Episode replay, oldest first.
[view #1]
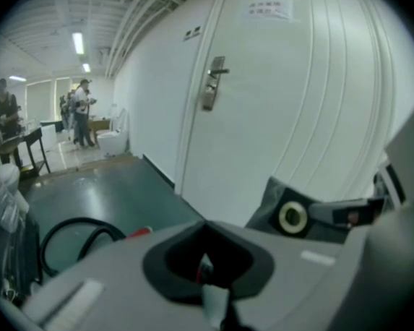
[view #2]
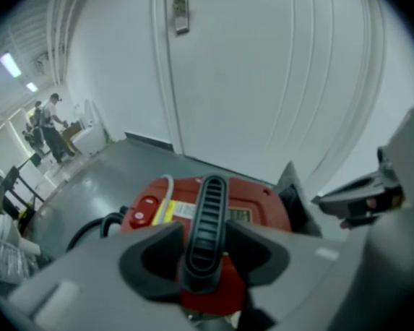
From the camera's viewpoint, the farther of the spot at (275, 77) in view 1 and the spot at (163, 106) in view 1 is the spot at (163, 106) in view 1.
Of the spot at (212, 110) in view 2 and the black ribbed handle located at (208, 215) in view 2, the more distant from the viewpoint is the spot at (212, 110) in view 2.
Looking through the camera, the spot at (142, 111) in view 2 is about 800 mm away.
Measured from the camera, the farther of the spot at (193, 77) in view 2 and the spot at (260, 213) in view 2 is the spot at (193, 77) in view 2.
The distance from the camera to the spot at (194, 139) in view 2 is 726 mm.
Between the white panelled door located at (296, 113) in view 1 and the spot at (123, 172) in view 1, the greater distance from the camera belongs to the spot at (123, 172) in view 1.
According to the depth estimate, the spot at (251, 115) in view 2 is 471 mm from the camera.
